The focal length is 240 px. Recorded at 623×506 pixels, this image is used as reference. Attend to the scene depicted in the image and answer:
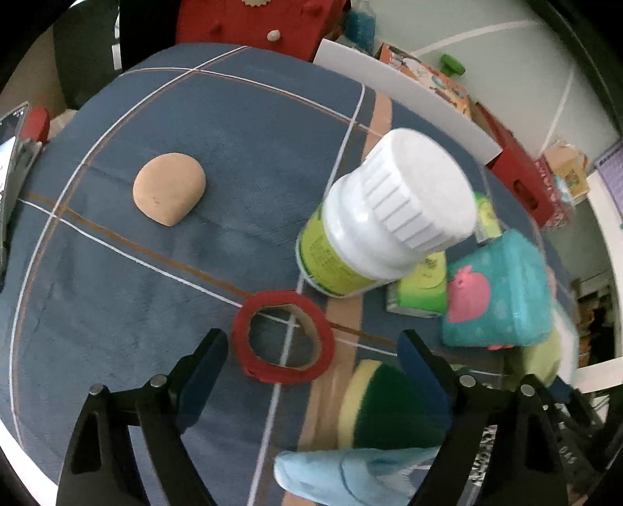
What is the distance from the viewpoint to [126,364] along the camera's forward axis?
0.099 metres

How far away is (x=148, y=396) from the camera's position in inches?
2.26

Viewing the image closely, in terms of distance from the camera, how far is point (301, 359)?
0.135 metres

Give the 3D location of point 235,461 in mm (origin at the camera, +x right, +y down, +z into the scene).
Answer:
(-43, 113, 100)

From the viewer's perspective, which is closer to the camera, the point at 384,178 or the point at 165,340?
the point at 384,178

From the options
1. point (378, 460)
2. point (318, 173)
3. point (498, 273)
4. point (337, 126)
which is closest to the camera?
point (378, 460)

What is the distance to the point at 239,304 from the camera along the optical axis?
0.134 m

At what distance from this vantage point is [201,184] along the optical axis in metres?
0.139

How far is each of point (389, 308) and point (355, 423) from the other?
0.080 metres

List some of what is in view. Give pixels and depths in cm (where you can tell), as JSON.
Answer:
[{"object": "red tape ring", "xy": [282, 336]}, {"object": "desk", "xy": [116, 272], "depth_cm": 11.2}]

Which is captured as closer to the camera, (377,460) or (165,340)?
(377,460)

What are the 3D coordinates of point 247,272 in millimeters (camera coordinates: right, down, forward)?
(-38, 3, 142)

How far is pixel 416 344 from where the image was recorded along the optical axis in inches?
3.66

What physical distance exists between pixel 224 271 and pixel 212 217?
0.125 feet

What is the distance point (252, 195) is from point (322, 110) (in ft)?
0.455

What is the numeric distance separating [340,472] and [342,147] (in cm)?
23.1

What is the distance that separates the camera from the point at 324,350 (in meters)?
0.128

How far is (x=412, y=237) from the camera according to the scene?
7.6cm
